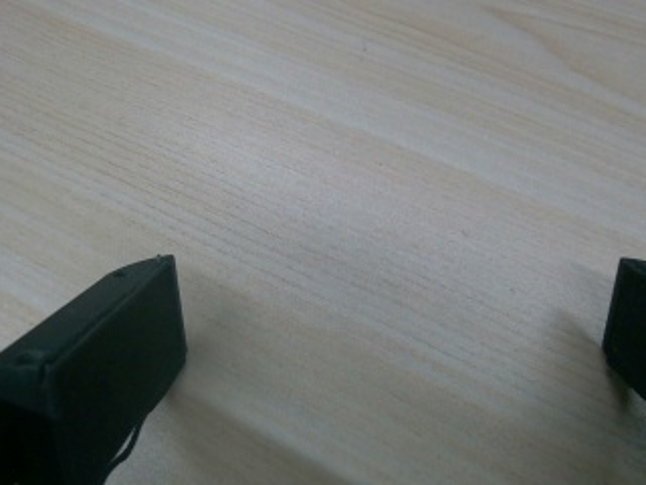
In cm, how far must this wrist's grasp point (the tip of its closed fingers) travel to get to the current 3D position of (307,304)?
2.3

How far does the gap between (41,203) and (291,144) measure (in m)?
0.07

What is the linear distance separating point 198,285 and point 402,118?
74 mm

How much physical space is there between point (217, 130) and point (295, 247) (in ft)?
0.15

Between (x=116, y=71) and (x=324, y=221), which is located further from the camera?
(x=116, y=71)

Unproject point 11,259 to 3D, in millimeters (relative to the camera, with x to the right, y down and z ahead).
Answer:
(-77, 4, 114)

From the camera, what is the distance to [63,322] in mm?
64

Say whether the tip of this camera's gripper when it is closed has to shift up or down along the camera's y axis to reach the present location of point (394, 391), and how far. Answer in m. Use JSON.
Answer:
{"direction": "down", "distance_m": 0.026}

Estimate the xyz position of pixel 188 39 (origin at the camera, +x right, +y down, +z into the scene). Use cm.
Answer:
(-4.4, -6.7, 14.8)

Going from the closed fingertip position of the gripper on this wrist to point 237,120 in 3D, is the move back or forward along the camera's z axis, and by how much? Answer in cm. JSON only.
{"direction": "forward", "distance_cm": 1.9}

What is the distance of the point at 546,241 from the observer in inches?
4.24

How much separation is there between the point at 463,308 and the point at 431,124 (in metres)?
0.06

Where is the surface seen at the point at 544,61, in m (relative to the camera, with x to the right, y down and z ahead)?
(0.071, -0.058, 0.136)

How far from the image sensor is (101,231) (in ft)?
0.38

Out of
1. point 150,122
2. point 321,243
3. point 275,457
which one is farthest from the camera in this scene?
point 150,122

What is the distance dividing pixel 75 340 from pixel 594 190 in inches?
4.79

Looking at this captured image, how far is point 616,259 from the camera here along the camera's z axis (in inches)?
4.12

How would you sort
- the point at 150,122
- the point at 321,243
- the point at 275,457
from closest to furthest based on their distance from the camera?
the point at 275,457, the point at 321,243, the point at 150,122

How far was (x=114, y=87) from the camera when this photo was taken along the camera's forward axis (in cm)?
14.0

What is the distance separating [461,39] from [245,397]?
12.7 cm

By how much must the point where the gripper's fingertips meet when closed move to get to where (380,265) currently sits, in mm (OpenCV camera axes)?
(-3, -1, -4)

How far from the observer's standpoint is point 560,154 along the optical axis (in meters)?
0.12

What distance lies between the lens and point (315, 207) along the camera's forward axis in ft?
0.38

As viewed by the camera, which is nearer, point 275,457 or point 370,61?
point 275,457

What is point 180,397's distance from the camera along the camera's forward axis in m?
0.10

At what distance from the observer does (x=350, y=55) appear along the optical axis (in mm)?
141
